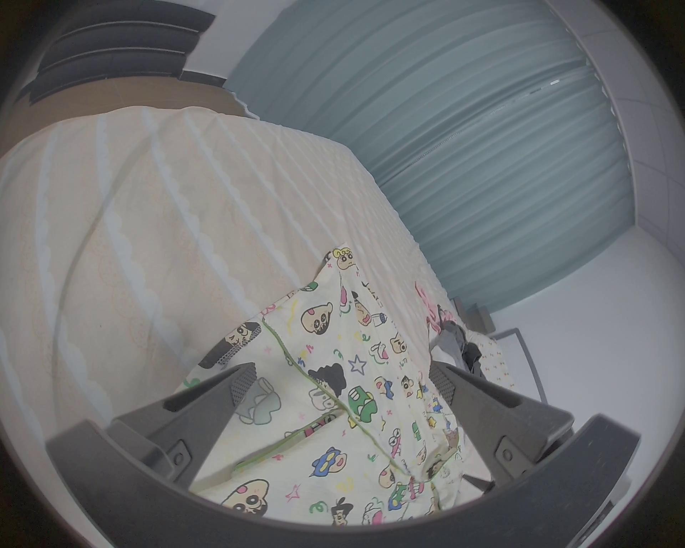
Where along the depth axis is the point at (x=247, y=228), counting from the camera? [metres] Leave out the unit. 0.211
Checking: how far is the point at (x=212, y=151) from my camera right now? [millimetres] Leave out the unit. 210
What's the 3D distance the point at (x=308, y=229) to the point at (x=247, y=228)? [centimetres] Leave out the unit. 11.3
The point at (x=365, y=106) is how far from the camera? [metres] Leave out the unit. 0.983
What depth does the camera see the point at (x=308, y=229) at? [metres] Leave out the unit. 0.306
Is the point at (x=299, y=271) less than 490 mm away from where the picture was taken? Yes.
